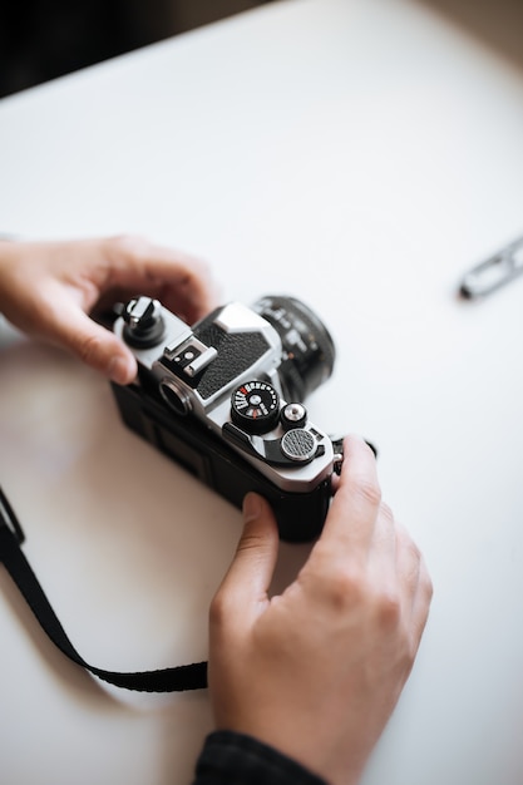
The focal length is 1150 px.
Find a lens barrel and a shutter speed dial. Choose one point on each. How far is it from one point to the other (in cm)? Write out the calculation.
Lens barrel: at (299, 345), depth ≈ 53.5 cm
Shutter speed dial: at (255, 406), depth ≈ 49.2 cm
Gap in the image plane ≈ 3.5 cm
Depth gap = 53.5 - 49.2 = 4.3 cm
Distance = √(gap in the image plane² + depth gap²) = √(3.5² + 4.3²) = 5.5 cm
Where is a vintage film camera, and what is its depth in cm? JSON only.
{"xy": [236, 401], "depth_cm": 49.4}
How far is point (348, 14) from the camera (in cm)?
71.2
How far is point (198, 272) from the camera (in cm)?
57.8
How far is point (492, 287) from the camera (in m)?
0.593
